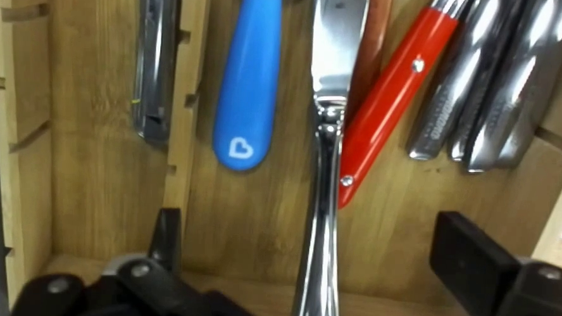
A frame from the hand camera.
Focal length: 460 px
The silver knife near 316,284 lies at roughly 18.7cm from the camera.
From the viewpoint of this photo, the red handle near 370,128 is 18.1cm away.
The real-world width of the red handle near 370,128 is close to 1.5cm.
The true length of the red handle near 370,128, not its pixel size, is 6.9cm.
